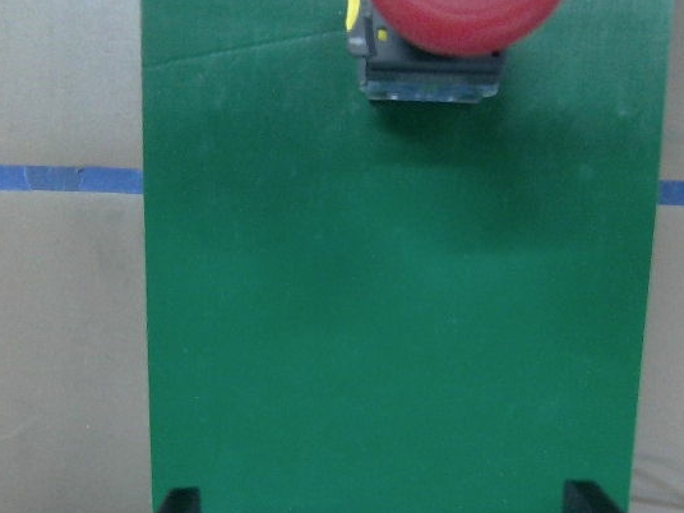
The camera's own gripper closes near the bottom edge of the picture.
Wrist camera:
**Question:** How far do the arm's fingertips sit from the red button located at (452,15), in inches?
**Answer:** 4.7 inches.

